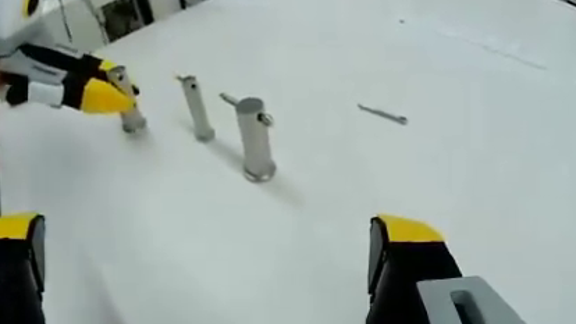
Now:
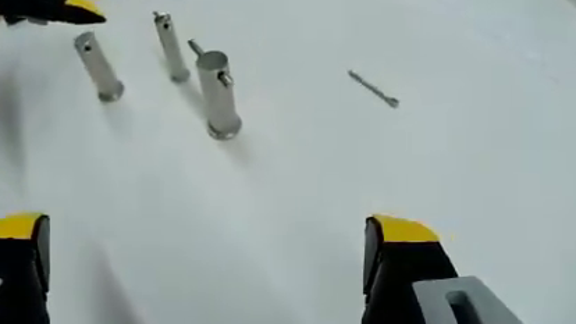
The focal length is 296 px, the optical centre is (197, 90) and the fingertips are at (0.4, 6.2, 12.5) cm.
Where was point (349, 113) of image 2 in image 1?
[366, 138]
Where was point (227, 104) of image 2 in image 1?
[264, 148]
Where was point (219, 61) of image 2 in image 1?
[255, 106]
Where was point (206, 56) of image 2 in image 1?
[242, 103]
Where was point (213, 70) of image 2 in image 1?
[252, 113]
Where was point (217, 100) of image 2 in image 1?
[255, 145]
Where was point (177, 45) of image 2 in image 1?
[203, 105]
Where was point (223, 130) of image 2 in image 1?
[259, 173]
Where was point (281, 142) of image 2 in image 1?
[314, 175]
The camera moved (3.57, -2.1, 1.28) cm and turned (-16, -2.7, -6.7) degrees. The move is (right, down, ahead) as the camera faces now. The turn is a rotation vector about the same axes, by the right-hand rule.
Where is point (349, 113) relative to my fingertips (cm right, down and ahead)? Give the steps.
Same point in image 1: (366, 138)
Lens distortion: too large to triangulate
Depth ≈ 20.3 cm
Right of the camera ≈ 11.5 cm
Down from the camera ≈ 1.7 cm
Offset = (right, down, depth) − fingertips = (11.5, 1.7, 20.3) − (0.4, 6.2, 12.5) = (11.1, -4.5, 7.8) cm
Is that point where the fingertips would close? no
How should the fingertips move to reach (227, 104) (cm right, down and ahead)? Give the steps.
Same point in image 1: (264, 148)
Lens distortion: small
Without the rotation = (264, 148) rotated by (16, 2.7, 6.7) degrees = (275, 73)
Shift in x = 275 − 227 = 48 px
Pixels from centre = 275 − 197 = 78 px
Depth = (focal length × move right − pixels from centre × move ahead) / shift = (296 × 3.57 − 78 × 1.28) / 48 = (1056.72 − 99.84) / 48 = 956.88 / 48 = 19.9 cm
Right of the camera = (x − centre x) × depth / focal length = (227 − 197) × 19.9 / 296 = 2.0 cm
Down from the camera = (y − centre y) × depth / focal length = (104 − 90) × 19.9 / 296 = 0.9 cm
Offset = (right, down, depth) − fingertips = (2.0, 0.9, 19.9) − (0.4, 6.2, 12.5) = (1.6, -5.3, 7.4) cm
Is that point where the fingertips would close? no
